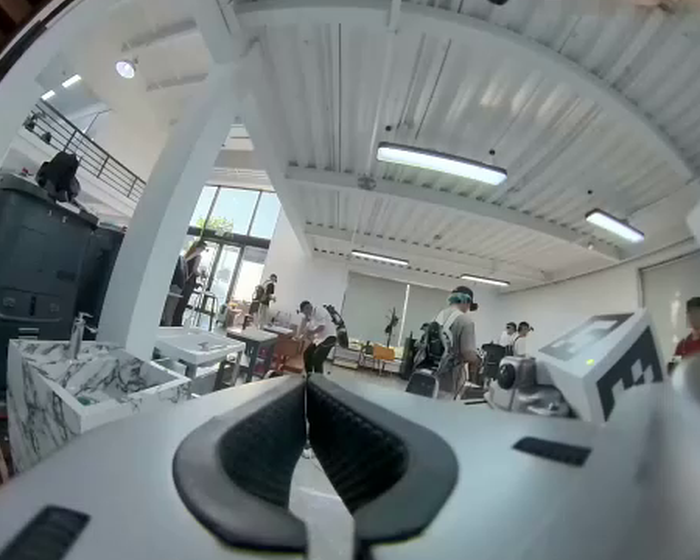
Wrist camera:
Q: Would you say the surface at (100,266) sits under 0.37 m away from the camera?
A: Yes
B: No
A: B
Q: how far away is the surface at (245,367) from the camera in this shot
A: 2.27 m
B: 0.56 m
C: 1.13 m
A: A
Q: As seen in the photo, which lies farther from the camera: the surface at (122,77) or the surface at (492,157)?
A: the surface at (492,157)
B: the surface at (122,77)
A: B
